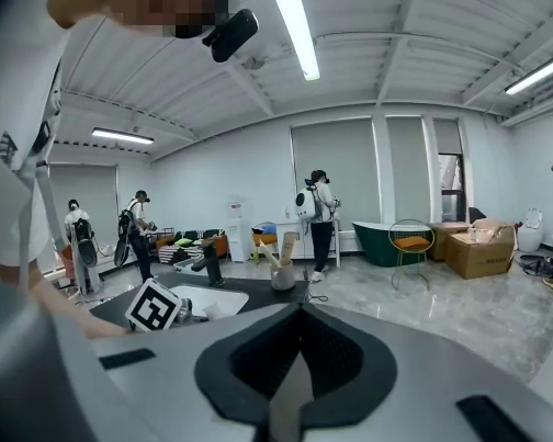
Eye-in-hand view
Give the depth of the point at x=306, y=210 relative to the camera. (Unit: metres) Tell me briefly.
Approximately 2.01 m.
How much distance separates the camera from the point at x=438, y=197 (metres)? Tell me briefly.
Depth: 2.02 m.
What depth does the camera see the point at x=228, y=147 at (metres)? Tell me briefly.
Its depth is about 3.36 m.
